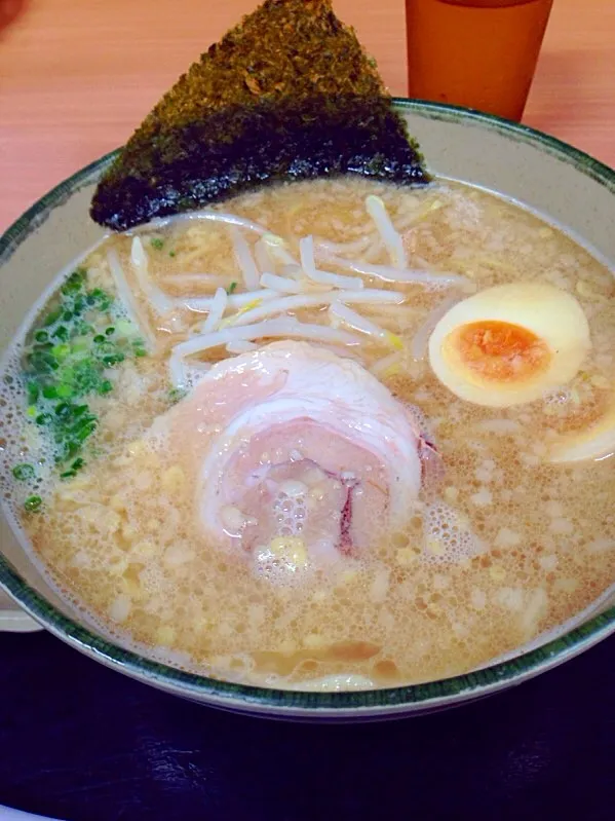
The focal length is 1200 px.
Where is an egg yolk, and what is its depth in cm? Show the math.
Pixel: (500, 350)
Endpoints: (447, 340), (549, 361)
Span in pixels = sqrt((549 - 447)**2 + (361 - 340)**2) = 104 px
Physical span ~ 3.4 cm
Distance = focal length * physical span / span in pixels = 1200 * 3.4 / 104 = 39.2 cm
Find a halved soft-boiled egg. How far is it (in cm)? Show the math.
Pixel: (509, 344)
Endpoints: (431, 365), (587, 324)
Span in pixels = sqrt((587 - 431)**2 + (365 - 324)**2) = 161 px
Physical span ~ 5.2 cm
Distance = focal length * physical span / span in pixels = 1200 * 5.2 / 161 = 38.8 cm
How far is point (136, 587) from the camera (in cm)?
34.6
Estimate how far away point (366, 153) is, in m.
0.444
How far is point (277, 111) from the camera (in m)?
0.429
